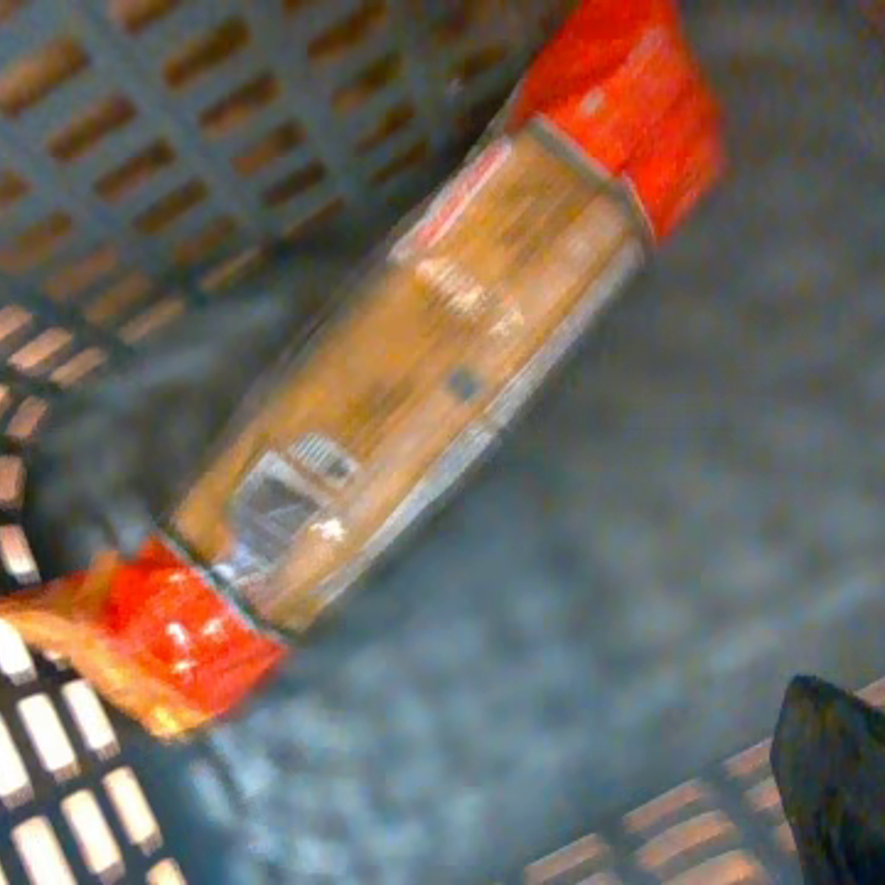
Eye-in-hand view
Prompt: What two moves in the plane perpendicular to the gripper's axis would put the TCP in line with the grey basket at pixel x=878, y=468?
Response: Right: 16.5 cm and down: 5.2 cm.

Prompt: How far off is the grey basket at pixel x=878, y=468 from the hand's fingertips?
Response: 23.9 cm.

